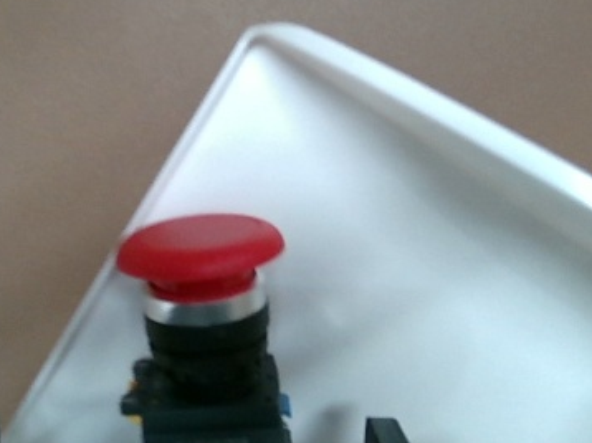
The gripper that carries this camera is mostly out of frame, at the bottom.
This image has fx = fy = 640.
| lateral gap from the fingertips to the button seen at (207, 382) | right by 5 millimeters |
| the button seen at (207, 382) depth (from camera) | 148 millimeters |
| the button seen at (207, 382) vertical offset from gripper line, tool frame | up by 20 millimeters |
